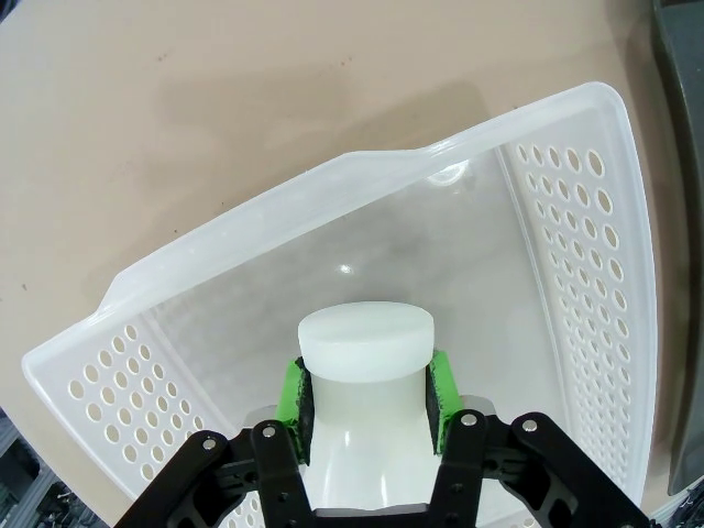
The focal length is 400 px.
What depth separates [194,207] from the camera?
0.526ft

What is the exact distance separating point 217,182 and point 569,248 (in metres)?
0.143

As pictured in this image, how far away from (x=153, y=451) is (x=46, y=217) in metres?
0.126

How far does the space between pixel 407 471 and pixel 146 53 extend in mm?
197

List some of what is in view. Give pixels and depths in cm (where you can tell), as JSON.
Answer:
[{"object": "mesh basket", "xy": [573, 209]}, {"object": "frosted-white flask", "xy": [362, 441], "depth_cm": 13.5}]

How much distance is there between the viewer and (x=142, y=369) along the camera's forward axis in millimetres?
169

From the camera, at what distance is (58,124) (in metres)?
0.143

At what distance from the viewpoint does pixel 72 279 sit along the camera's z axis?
17.3 centimetres

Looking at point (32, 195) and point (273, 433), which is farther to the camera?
point (32, 195)

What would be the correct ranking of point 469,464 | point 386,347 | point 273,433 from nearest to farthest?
1. point 469,464
2. point 273,433
3. point 386,347

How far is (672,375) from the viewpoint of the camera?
20.5cm

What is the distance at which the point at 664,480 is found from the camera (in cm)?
25.2

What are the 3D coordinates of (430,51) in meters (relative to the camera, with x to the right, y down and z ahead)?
(0.031, -0.085, 0.137)

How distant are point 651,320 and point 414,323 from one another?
3.27 inches

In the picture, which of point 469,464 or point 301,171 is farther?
point 301,171

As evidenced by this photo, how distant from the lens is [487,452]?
0.314 ft

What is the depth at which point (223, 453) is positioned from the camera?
9.7cm

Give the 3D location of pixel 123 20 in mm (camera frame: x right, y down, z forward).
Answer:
(-98, -107, 128)
